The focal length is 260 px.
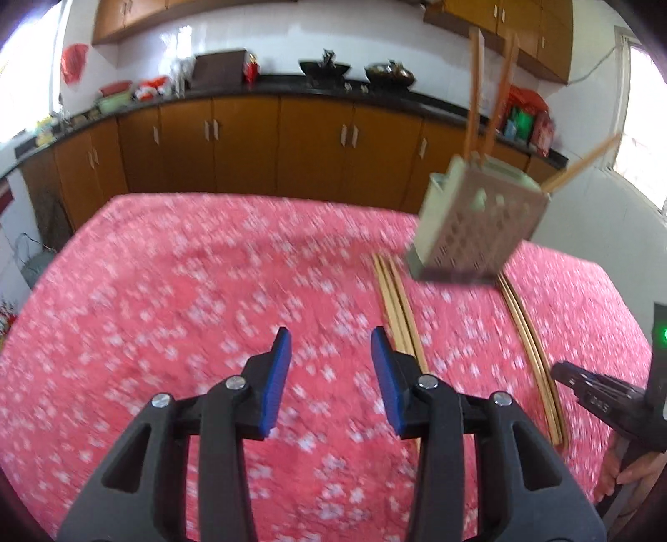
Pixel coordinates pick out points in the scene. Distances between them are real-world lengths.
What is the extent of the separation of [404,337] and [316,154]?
1.26 meters

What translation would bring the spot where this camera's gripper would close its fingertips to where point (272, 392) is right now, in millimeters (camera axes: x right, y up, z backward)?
(-20, -6, 53)

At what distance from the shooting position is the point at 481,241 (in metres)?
0.23

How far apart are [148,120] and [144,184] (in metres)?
0.45

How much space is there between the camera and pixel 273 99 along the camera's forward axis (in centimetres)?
104.5

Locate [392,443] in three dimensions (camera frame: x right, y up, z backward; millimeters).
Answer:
(41, -117, -142)

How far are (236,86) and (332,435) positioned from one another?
5.440 ft

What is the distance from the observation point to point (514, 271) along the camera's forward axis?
0.32 meters

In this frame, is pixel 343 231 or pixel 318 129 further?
pixel 318 129

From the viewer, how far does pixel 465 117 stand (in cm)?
148.7

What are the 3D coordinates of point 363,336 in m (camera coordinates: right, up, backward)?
(0.026, -0.053, -0.208)

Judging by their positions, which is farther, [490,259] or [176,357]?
[490,259]

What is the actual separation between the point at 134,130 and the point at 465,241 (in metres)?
1.80

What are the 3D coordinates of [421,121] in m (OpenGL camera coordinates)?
(0.465, 0.782, -1.111)

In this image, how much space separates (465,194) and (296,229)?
0.20 m

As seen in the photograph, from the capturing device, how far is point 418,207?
4.806 feet

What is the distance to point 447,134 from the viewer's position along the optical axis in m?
1.14

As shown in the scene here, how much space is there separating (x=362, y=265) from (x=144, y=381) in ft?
0.78

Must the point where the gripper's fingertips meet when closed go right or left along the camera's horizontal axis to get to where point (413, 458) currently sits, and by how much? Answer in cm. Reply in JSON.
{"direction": "right", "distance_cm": 5.6}

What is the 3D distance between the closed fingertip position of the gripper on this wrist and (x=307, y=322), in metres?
0.08

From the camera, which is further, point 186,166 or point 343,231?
point 186,166

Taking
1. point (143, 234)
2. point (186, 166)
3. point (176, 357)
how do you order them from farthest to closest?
point (186, 166) > point (143, 234) > point (176, 357)

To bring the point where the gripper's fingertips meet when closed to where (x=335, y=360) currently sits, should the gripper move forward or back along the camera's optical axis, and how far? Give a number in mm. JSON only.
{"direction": "forward", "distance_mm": 58}

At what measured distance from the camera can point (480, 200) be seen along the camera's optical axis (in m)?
0.20

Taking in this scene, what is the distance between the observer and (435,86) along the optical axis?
4.491 feet

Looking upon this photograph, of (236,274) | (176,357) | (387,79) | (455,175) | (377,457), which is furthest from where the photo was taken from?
(387,79)

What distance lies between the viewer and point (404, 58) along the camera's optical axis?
4.102 ft
